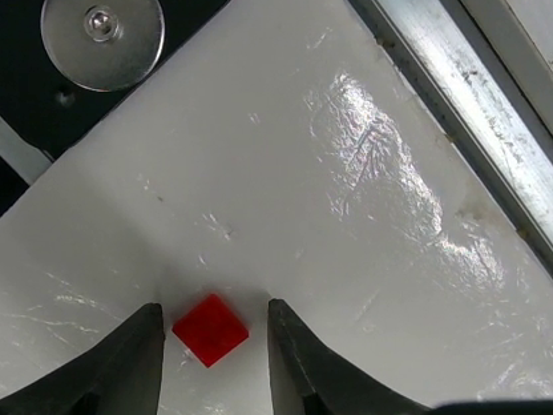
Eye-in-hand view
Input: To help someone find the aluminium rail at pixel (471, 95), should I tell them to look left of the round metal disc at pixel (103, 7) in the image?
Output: no
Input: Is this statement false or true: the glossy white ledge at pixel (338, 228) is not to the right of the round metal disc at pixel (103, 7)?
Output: false
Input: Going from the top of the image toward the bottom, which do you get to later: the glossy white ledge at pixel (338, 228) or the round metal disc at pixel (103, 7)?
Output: the glossy white ledge
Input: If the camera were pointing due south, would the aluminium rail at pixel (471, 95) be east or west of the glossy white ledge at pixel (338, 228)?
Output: west
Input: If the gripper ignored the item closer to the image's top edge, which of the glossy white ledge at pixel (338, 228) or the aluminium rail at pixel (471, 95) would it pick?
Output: the glossy white ledge
